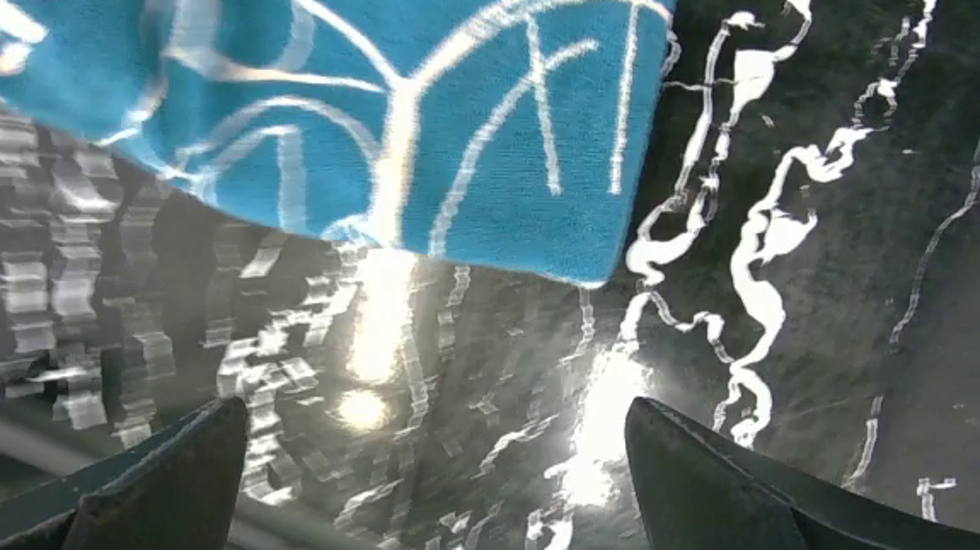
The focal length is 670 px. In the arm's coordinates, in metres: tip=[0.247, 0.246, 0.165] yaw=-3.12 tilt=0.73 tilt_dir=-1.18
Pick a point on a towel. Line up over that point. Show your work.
Towel: pixel (418, 82)
Where the gripper would land: (546, 306)
Error right in the image: about -0.046 m
Error up in the image: about 0.092 m
Image right, in the arm's axes = (cos(yaw), sin(yaw)) = (cos(-3.12), sin(-3.12)) = (-1.000, -0.022)
Image up, in the arm's axes = (-sin(yaw), cos(yaw)) = (0.022, -1.000)
Move = error right * image right + error up * image up = -0.046 * (-1.000, -0.022) + 0.092 * (0.022, -1.000) = (0.048, -0.091) m
New position = tip + move = (0.247, 0.246) + (0.048, -0.091) = (0.295, 0.155) m
Distance to move = sqrt(0.048^2 + (-0.091)^2) = 0.103 m
Lined up before moving (within 0.02 m)? 0.103 >= 0.02, so no
